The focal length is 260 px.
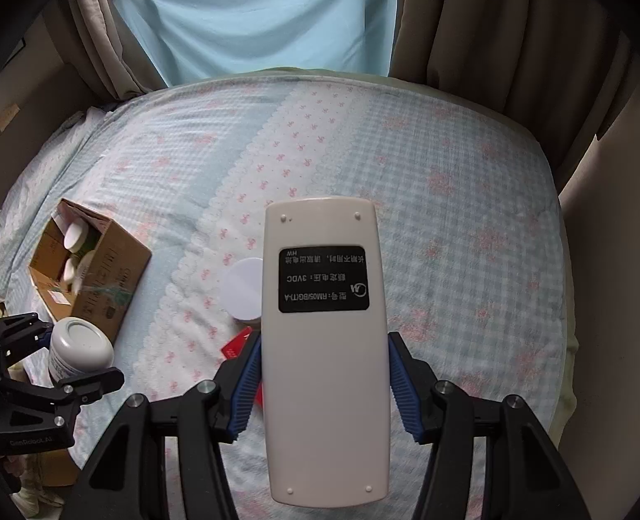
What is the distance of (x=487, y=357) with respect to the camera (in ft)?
0.69

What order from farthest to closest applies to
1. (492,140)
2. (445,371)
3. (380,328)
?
(492,140), (445,371), (380,328)

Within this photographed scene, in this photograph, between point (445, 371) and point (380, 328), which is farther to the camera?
point (445, 371)

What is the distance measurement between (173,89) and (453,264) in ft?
2.97

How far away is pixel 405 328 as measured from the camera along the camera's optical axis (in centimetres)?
23.8

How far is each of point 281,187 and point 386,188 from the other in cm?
14.0

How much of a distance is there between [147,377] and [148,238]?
0.21 metres

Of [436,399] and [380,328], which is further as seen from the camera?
[380,328]

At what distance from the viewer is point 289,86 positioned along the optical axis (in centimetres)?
46.7

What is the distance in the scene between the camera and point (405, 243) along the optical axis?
27.7 cm

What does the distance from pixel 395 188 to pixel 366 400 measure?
27.9 centimetres

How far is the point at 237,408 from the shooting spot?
0.07 metres

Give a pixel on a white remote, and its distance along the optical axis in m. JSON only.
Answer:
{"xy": [325, 351], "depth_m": 0.099}

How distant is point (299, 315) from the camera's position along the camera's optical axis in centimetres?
10.5

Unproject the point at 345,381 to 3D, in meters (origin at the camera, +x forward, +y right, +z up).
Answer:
(0.093, 0.010, -0.048)

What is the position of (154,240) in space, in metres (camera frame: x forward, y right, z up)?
(0.334, -0.256, 0.032)

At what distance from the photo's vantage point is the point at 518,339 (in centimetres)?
20.9

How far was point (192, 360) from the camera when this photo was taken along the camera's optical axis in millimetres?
253
